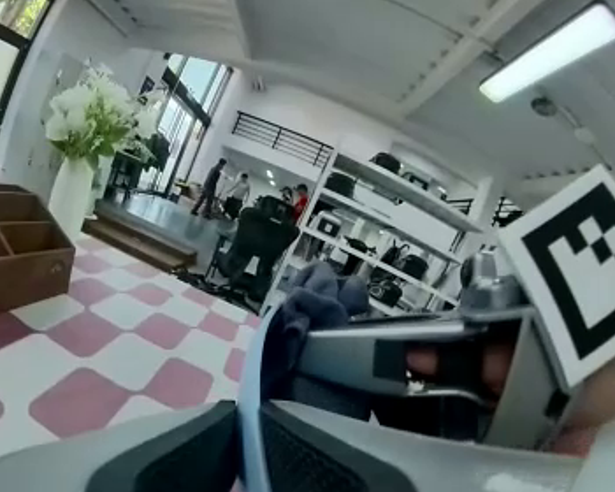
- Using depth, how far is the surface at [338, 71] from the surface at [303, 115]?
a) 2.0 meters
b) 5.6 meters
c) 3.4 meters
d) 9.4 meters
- a
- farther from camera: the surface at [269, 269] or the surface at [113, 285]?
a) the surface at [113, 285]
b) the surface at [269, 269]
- b
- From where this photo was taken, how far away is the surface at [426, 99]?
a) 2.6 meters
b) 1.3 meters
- a
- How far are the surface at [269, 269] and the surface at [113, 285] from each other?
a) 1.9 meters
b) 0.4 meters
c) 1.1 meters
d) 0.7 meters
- a
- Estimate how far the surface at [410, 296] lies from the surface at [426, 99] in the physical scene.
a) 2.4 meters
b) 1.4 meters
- a
